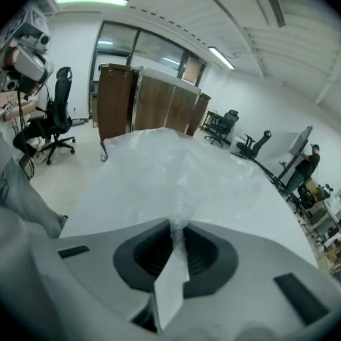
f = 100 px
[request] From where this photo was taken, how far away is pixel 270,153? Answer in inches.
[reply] 84.0
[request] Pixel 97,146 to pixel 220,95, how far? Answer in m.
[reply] 4.257
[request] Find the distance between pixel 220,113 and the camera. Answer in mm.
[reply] 3216
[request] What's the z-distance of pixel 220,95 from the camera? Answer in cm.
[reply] 300.4
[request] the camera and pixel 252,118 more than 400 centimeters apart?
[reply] No
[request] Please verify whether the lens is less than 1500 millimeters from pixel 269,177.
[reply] No
